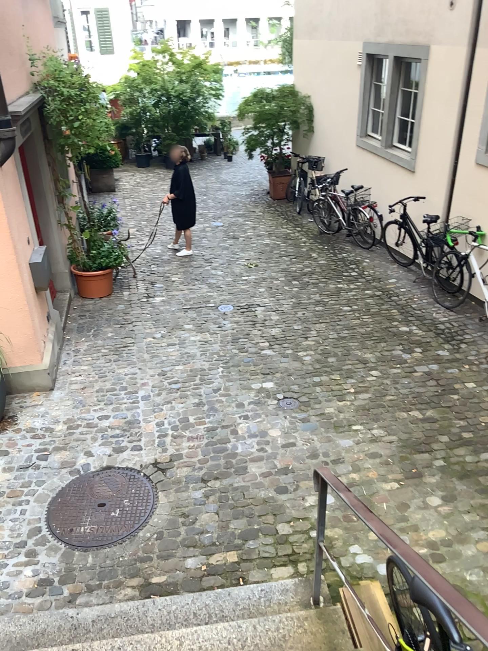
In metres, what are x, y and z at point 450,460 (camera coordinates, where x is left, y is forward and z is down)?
(-1.47, 3.84, 1.01)

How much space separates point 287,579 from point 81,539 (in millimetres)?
1307

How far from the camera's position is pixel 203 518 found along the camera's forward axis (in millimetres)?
3465

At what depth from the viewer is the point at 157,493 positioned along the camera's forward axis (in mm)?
3689

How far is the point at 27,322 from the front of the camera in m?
4.58

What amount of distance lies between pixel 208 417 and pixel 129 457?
74 cm

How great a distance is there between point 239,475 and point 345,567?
133 cm

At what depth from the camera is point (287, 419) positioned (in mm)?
4383

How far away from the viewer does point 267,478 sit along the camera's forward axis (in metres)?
3.78

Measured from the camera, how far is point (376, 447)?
402 cm

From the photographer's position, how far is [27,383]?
186 inches

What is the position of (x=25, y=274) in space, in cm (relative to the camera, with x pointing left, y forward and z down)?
(181, 449, -36)

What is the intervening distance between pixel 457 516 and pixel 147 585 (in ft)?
6.31

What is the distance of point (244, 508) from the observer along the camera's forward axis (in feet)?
11.6

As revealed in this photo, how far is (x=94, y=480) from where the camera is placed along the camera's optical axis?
150 inches

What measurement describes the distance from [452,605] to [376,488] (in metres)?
2.48

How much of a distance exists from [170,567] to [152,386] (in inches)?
77.8

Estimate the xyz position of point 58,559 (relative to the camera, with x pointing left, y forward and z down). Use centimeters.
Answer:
(110, 321, 143)
